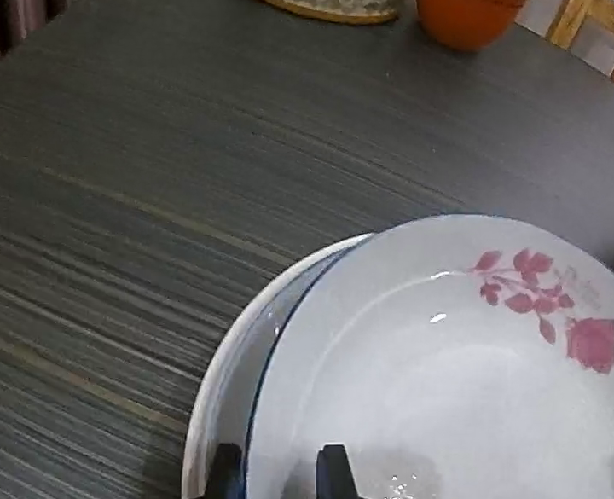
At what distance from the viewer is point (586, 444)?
0.159 m

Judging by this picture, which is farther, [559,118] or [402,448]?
[559,118]

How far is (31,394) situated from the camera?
0.147m

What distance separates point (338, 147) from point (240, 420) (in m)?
0.165

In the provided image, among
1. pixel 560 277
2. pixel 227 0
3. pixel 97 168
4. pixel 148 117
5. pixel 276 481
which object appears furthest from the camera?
pixel 227 0

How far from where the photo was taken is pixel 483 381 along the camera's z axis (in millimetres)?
162

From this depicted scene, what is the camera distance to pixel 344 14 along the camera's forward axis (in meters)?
0.331

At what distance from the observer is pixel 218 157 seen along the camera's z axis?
0.230 meters

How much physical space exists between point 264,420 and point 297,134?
0.169m

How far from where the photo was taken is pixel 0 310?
6.34 inches

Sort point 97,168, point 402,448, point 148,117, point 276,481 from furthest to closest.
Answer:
point 148,117, point 97,168, point 402,448, point 276,481

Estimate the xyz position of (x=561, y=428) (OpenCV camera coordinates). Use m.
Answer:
(0.090, 0.060, 0.161)

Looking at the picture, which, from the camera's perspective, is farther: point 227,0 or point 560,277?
point 227,0

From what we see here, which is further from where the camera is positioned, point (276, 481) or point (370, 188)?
point (370, 188)

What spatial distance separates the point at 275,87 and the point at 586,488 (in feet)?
0.777

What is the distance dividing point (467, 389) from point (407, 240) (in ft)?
0.169

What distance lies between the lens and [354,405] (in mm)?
138

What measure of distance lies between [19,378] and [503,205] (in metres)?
0.238

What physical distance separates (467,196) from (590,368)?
115 mm

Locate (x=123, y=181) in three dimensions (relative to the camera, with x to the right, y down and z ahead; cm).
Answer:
(-7.6, -3.0, 20.9)

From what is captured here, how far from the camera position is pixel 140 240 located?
0.634ft

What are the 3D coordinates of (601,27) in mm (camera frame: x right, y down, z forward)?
(366, -286, 538)

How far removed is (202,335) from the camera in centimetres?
17.7
